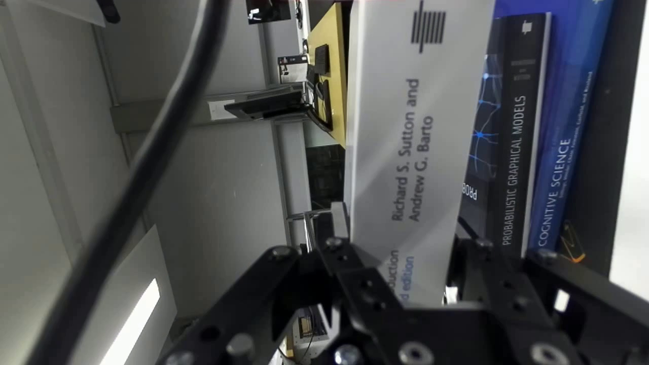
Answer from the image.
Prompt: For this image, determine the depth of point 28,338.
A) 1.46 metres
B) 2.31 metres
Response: B

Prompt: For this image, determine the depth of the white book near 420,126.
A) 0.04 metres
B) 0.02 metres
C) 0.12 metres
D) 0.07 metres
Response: C

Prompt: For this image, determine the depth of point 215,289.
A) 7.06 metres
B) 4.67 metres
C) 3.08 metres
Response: B

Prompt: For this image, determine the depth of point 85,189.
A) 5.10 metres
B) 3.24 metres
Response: B

